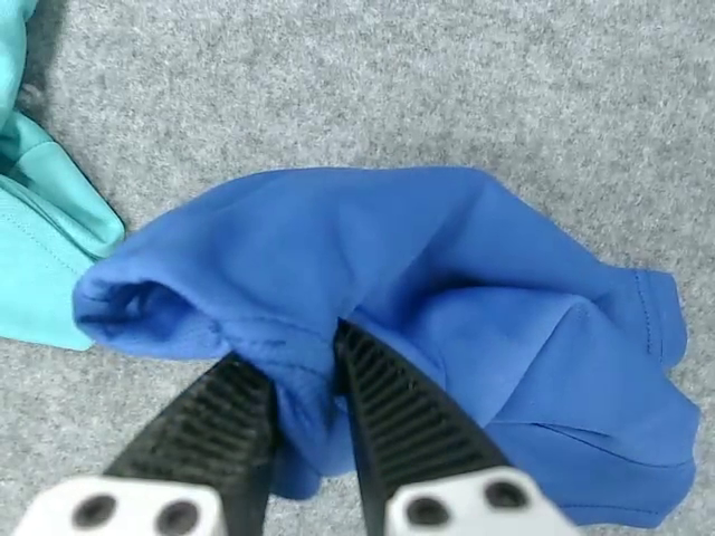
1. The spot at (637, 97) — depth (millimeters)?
That's 247 mm.
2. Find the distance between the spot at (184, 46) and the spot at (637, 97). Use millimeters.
Roughly 217 mm.
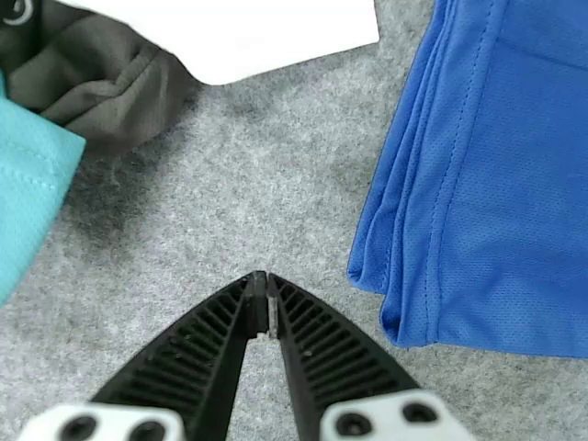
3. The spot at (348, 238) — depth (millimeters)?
That's 177 mm.
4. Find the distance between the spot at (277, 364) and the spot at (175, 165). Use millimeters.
Roughly 103 mm.
